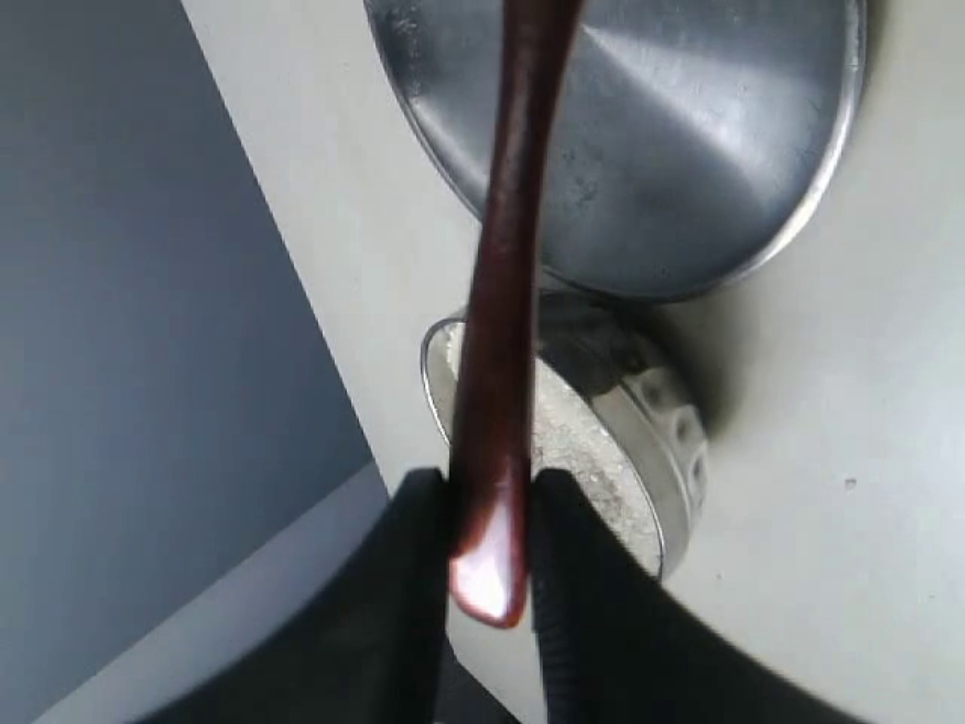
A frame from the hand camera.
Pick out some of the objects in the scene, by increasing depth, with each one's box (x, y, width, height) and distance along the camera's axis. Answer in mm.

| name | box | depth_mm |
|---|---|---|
| round metal plate | [366, 0, 499, 299] | 242 |
| metal cup | [421, 293, 286, 285] | 264 |

